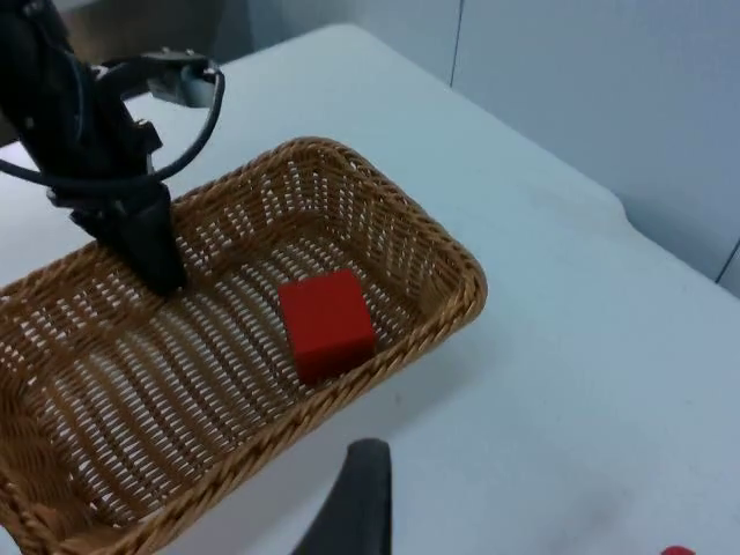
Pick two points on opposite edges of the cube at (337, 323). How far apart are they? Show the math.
True size ≈ 6.1 cm
Edges: (288, 337), (369, 315)
Size in the image = √((369 − 288)² + (337 − 315)²) = 84 px
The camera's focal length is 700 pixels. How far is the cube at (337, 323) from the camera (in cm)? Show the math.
Depth = focal length × true size ÷ size in the image = 700 × 6.1 ÷ 84 = 50.8 cm
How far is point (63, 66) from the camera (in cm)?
39.1
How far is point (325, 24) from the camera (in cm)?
111.5
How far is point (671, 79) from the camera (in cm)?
68.7
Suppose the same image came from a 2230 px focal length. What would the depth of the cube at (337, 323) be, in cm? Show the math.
Depth = focal length × true size ÷ size in the image = 2230 × 6.1 ÷ 84 = 161.9 cm
